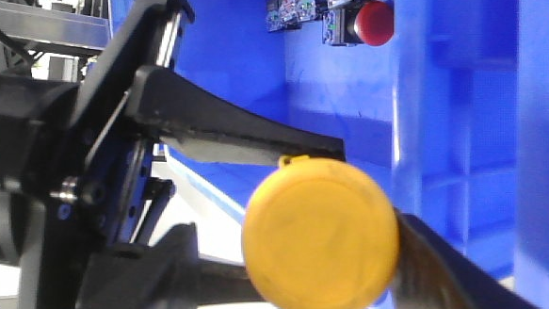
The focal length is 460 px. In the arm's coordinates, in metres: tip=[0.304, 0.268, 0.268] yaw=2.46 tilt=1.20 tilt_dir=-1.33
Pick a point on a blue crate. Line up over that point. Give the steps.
Blue crate: at (420, 106)
Going straight down, the gripper lands at: (293, 253)
Offset right in the picture ~ -0.005 m (measured parallel to the ground, though from here the point appears right of the landing spot)
Offset up in the picture ~ 0.045 m
Picture right, in the arm's axes = (cos(yaw), sin(yaw)) = (cos(2.46), sin(2.46)) = (-0.777, 0.630)
Picture up, in the arm's axes = (-sin(yaw), cos(yaw)) = (-0.630, -0.777)
Move = offset right * picture right + offset up * picture up = -0.005 * (-0.777, 0.630) + 0.045 * (-0.630, -0.777) = (-0.024, -0.038) m
New position = tip + move = (0.304, 0.268) + (-0.024, -0.038) = (0.280, 0.230) m
Length of the move = sqrt((-0.024)**2 + (-0.038)**2) = 0.045 m
Lined up already (within 0.02 m)? 0.045 >= 0.02, so no
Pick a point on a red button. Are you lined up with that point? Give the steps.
Red button: at (374, 24)
Going straight down, the gripper lands at: (293, 253)
Offset right in the picture ~ -0.175 m (measured parallel to the ground, though from here the point appears right of the landing spot)
Offset up in the picture ~ 0.173 m
Picture right, in the arm's axes = (cos(yaw), sin(yaw)) = (cos(2.46), sin(2.46)) = (-0.777, 0.630)
Picture up, in the arm's axes = (-sin(yaw), cos(yaw)) = (-0.630, -0.777)
Move = offset right * picture right + offset up * picture up = -0.175 * (-0.777, 0.630) + 0.173 * (-0.630, -0.777) = (0.027, -0.245) m
New position = tip + move = (0.304, 0.268) + (0.027, -0.245) = (0.331, 0.023) m
Length of the move = sqrt(0.027**2 + (-0.245)**2) = 0.246 m
Lined up (within 0.02 m)? 0.246 >= 0.02, so no
